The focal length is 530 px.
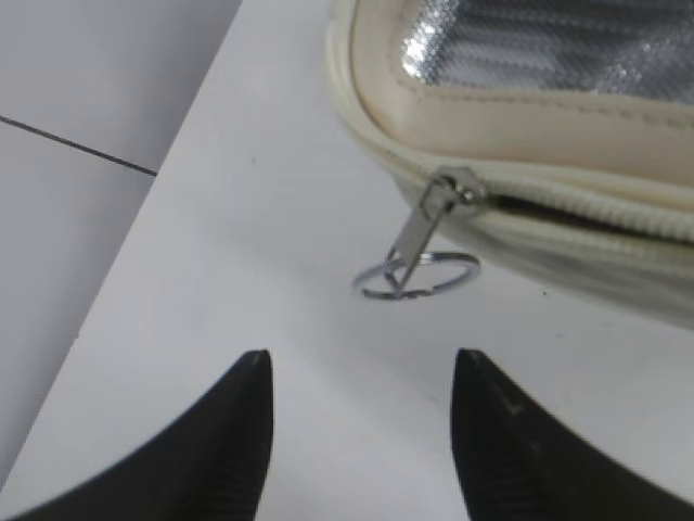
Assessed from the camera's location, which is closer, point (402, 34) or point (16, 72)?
point (402, 34)

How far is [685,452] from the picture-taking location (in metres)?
0.18

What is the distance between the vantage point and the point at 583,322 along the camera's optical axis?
21.2 cm

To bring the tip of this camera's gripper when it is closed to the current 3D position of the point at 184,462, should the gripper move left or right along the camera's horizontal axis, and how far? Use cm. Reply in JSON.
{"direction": "left", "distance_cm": 2.5}

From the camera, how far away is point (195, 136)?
0.38 metres

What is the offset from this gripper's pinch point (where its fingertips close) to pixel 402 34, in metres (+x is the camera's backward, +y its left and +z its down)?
(-0.025, -0.012, -0.092)

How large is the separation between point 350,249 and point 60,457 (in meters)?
0.27

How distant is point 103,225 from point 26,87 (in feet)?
0.38

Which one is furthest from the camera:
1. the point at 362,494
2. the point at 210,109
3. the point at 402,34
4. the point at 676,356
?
the point at 210,109

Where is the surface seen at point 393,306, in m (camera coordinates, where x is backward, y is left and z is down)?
(-0.262, -0.023, 0.031)

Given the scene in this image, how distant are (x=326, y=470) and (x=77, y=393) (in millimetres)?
224

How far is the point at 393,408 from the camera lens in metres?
0.25

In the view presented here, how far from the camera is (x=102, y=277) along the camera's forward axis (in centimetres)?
44.6

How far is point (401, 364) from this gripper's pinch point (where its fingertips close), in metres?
0.14

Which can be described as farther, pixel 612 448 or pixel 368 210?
pixel 368 210

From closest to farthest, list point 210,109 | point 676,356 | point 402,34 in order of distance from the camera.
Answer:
point 402,34 → point 676,356 → point 210,109

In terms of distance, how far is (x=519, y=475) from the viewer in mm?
77

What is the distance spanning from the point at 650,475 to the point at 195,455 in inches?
7.05

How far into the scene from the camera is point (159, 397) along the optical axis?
1.113 ft

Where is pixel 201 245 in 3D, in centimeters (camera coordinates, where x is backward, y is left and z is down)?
(-35.1, 9.6, 0.2)

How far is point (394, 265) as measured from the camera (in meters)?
0.26

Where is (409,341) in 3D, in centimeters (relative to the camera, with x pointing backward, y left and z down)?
(-25.3, -3.0, 4.7)

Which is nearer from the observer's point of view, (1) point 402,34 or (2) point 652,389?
(1) point 402,34

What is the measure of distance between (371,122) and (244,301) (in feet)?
0.67

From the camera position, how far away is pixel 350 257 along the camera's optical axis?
28.1 centimetres

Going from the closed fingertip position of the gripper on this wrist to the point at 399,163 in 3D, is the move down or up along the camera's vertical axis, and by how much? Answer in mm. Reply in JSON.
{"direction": "up", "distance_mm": 54}

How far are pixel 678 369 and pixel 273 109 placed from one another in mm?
257
